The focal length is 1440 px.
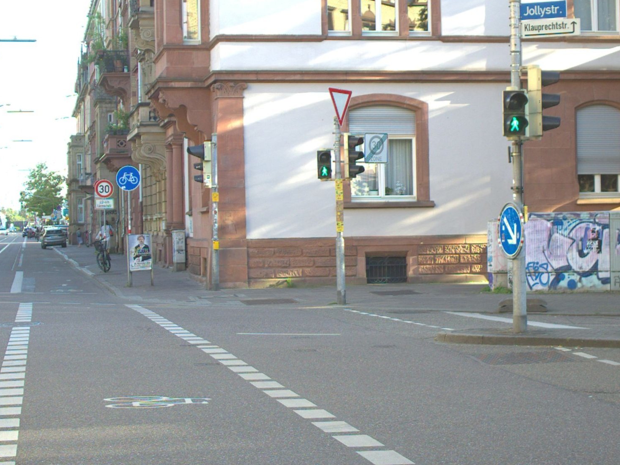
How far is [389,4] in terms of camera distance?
109ft

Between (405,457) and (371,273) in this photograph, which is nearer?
(405,457)

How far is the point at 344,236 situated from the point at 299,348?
16.1 metres

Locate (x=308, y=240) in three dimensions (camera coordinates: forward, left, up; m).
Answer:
(32.63, 0.03, -0.19)

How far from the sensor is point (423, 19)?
1530 inches

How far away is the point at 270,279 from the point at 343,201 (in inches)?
95.7

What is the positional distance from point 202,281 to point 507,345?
20029 millimetres

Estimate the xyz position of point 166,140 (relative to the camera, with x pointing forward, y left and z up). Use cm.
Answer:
(4730, 472, 302)

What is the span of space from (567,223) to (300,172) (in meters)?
6.55

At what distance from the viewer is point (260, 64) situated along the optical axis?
32.5 metres

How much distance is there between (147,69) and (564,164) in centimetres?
3227

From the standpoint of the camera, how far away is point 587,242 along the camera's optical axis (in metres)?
29.2

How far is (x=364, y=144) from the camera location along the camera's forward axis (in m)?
27.3

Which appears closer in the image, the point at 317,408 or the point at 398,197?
the point at 317,408

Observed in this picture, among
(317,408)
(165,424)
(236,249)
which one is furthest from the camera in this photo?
(236,249)

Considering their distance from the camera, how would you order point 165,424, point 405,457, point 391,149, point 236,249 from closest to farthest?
1. point 405,457
2. point 165,424
3. point 391,149
4. point 236,249

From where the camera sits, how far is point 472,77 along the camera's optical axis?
109ft

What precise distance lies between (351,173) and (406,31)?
361 centimetres

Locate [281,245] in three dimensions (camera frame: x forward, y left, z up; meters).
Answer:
(32.55, 0.64, -0.29)

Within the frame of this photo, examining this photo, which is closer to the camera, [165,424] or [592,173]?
[165,424]

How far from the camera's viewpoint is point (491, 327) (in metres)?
20.8

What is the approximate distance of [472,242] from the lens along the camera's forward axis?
33309 millimetres

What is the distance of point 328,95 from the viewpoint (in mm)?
32782
